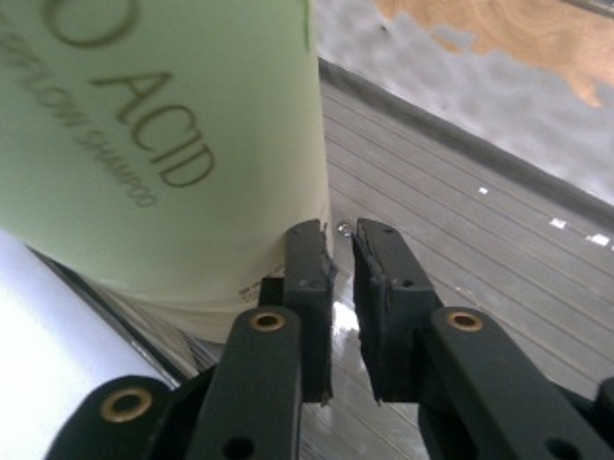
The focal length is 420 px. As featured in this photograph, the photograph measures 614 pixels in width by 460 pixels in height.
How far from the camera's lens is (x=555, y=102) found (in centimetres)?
15.4

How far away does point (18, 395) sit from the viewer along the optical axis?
0.17m

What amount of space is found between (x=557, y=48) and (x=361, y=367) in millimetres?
129

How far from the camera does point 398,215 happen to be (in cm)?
18.1

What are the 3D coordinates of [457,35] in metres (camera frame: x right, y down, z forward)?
(0.057, -0.074, 0.159)

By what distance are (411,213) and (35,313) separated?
0.17 m

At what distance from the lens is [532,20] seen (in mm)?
136

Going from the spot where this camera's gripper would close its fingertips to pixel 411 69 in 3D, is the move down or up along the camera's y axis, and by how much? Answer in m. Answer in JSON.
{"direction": "up", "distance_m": 0.079}

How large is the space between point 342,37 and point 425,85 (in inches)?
1.84

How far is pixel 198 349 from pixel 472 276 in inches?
4.46

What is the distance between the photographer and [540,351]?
15.4 cm

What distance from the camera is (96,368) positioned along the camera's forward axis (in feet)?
0.55

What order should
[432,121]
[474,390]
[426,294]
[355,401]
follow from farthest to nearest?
[432,121] → [355,401] → [426,294] → [474,390]

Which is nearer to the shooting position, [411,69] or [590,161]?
[590,161]

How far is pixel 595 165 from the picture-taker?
16.4 cm

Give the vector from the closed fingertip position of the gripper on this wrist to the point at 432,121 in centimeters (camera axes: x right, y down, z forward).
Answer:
(5.2, -5.8, 8.6)

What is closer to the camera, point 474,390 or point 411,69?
point 474,390

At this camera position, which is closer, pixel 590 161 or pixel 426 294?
pixel 426 294

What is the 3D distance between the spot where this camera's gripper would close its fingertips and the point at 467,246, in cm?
8.4

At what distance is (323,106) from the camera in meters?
0.21

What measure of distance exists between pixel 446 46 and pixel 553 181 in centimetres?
7.4

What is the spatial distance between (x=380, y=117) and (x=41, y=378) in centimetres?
18.7

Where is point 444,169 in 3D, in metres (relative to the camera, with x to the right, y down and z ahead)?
(0.062, -0.027, 0.188)

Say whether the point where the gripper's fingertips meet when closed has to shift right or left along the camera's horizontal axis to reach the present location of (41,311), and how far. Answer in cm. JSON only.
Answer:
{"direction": "left", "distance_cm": 12.3}

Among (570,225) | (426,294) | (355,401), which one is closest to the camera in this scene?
(426,294)

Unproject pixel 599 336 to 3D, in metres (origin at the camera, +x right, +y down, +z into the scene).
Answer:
(0.108, 0.039, 0.154)

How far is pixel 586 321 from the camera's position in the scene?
0.16m
